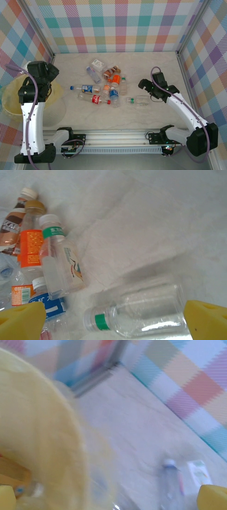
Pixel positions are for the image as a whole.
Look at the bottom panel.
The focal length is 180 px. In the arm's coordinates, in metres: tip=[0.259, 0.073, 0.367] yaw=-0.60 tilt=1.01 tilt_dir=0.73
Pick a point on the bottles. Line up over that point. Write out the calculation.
Bottles: at (171, 492)
Going straight down, the gripper lands at: (77, 507)
Gap right in the image ≈ 0.288 m
Gap up in the image ≈ 0.064 m
Image right, in the arm's axes = (cos(yaw), sin(yaw)) = (cos(-0.60), sin(-0.60)) = (0.825, -0.565)
Image up, in the arm's axes = (-sin(yaw), cos(yaw)) = (0.565, 0.825)
Move = gap right × image right + gap up × image up = 0.288 × (0.825, -0.565) + 0.064 × (0.565, 0.825) = (0.274, -0.110) m
Target = tip + move = (0.259, 0.073) + (0.274, -0.110) = (0.533, -0.037) m
Length of the move = √(0.274² + (-0.110)²) = 0.295 m
Lined up before the move (within 0.02 m)? 0.295 ≥ 0.02, so no
